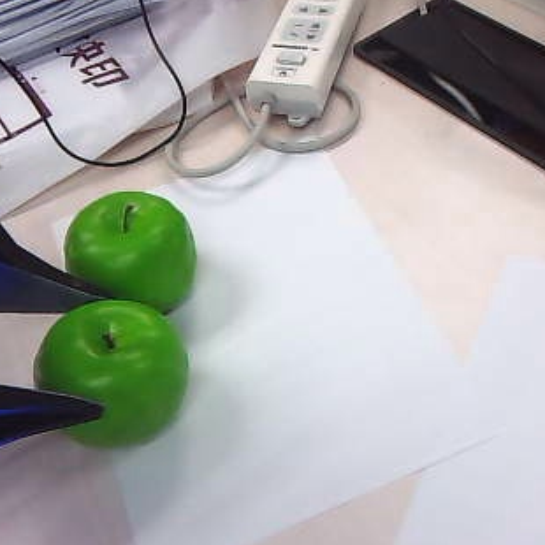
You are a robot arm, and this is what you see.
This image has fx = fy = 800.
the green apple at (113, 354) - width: 6.3cm
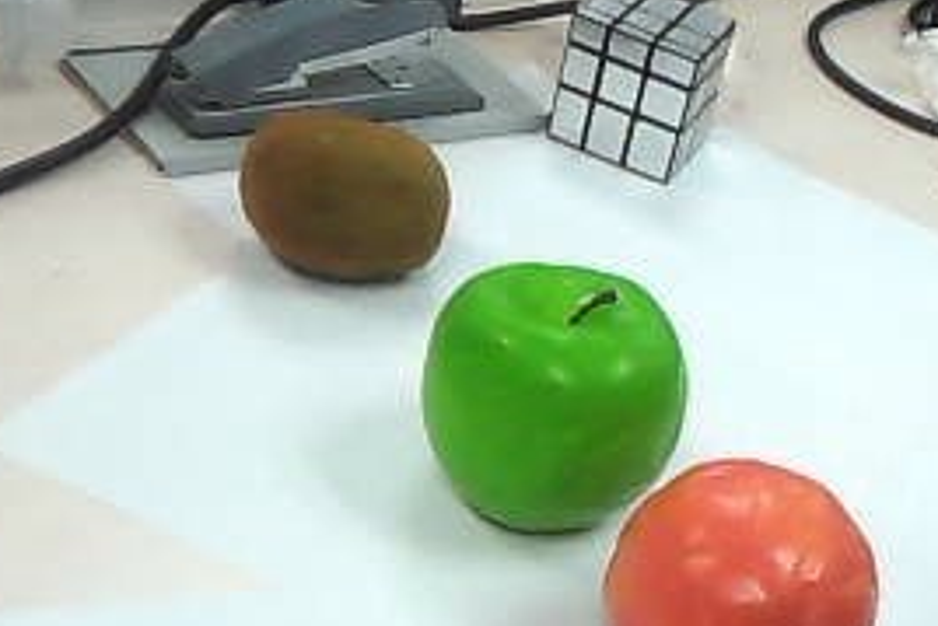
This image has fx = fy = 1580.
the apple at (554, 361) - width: 7.6cm
